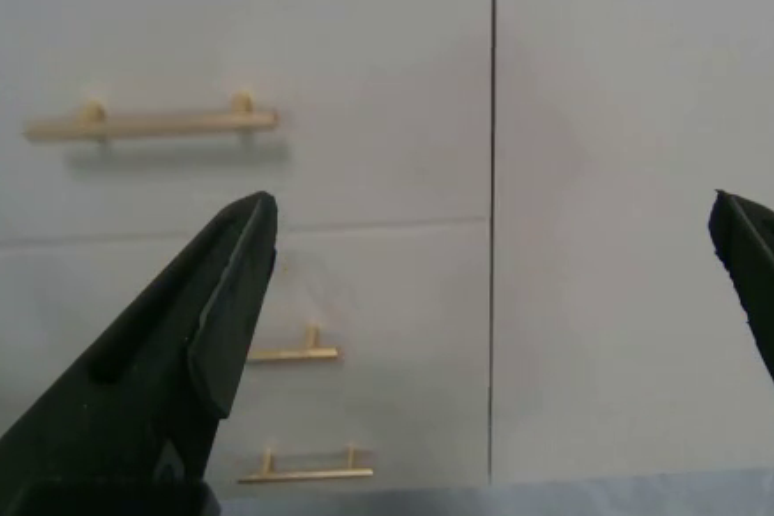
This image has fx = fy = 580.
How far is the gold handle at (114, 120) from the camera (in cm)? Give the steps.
Physical span ~ 13.9 cm
Opposite edges: (26, 126), (272, 111)
Span in the image = sqrt((272 - 26)**2 + (126 - 111)**2) = 246 px
Depth = focal length * physical span / span in the image = 580 * 13.9 / 246 = 32.8 cm
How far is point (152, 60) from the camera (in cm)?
30.6
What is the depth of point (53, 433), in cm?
6.7
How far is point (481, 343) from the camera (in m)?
0.524
